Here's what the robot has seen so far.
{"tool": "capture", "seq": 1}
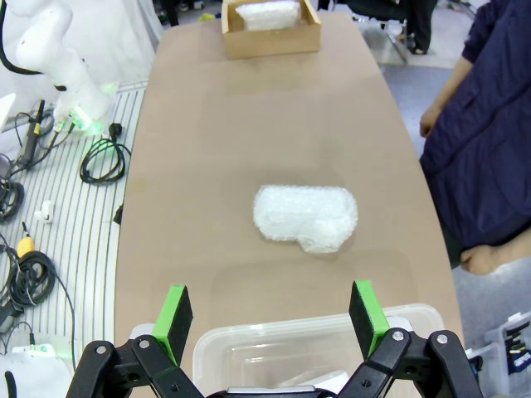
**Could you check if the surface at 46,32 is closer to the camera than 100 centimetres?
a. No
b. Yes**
b. Yes

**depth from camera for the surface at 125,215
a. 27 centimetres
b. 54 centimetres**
b. 54 centimetres

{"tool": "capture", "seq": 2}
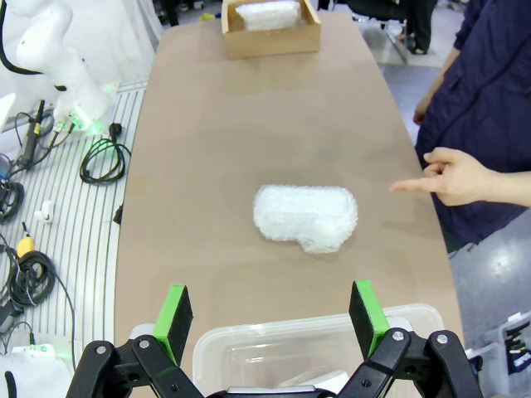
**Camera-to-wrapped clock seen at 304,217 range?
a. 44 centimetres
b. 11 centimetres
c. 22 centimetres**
a. 44 centimetres

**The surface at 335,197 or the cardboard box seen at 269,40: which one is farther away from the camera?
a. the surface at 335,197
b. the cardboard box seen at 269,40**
b. the cardboard box seen at 269,40

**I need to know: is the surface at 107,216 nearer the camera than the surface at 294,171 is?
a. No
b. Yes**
a. No

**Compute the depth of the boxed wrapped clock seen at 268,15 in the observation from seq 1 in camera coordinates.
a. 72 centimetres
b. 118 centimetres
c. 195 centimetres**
a. 72 centimetres

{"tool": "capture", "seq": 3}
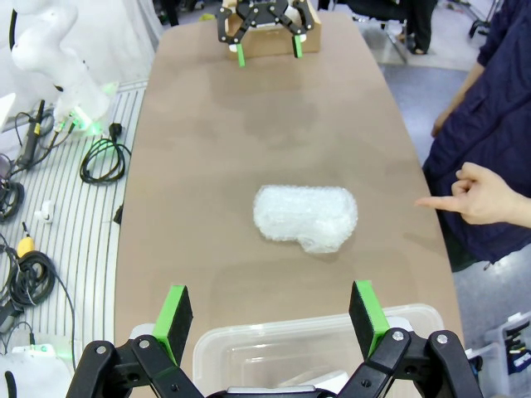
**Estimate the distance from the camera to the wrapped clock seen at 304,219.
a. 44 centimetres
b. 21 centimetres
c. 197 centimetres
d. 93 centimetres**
a. 44 centimetres

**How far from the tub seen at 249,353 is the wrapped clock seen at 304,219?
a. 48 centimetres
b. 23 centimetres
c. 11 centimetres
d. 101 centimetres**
b. 23 centimetres

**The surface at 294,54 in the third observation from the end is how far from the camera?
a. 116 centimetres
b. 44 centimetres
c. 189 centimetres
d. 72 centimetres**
d. 72 centimetres

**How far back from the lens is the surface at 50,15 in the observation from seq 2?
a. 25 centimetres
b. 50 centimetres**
b. 50 centimetres

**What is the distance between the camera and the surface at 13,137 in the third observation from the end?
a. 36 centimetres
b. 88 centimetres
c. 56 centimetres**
b. 88 centimetres

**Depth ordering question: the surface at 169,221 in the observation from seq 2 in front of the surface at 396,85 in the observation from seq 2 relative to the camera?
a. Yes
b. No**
a. Yes

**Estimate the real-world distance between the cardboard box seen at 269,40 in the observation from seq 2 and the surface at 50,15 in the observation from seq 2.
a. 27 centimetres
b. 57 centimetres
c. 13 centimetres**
b. 57 centimetres

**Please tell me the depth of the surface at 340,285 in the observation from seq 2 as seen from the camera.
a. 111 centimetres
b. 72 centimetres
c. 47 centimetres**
c. 47 centimetres

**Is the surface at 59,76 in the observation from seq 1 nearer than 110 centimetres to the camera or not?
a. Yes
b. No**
a. Yes

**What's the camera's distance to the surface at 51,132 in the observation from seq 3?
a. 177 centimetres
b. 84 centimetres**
b. 84 centimetres

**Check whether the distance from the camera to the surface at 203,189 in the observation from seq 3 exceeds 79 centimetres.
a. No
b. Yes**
a. No

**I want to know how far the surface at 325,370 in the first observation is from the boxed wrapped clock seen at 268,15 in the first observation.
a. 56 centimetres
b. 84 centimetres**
b. 84 centimetres

